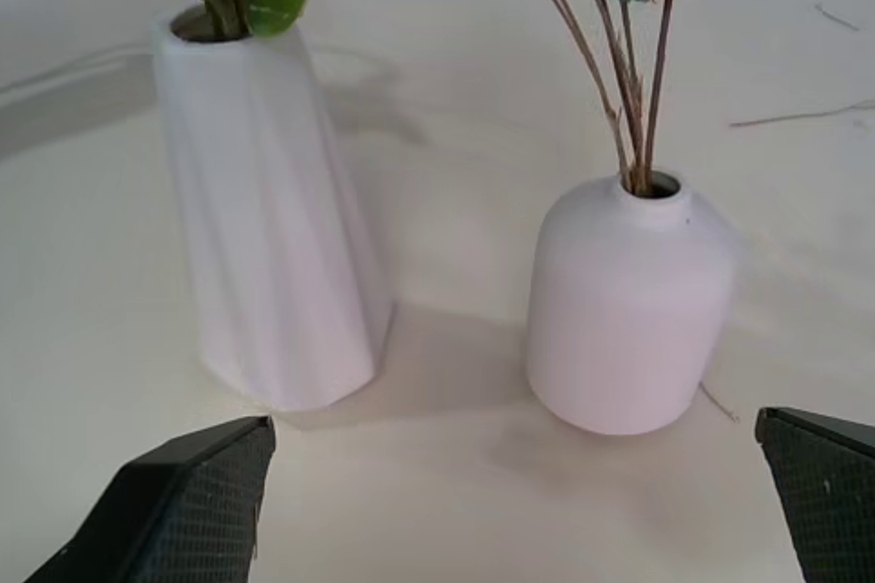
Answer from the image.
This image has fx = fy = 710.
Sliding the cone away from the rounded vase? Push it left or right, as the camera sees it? left
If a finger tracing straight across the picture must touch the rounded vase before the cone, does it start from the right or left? right
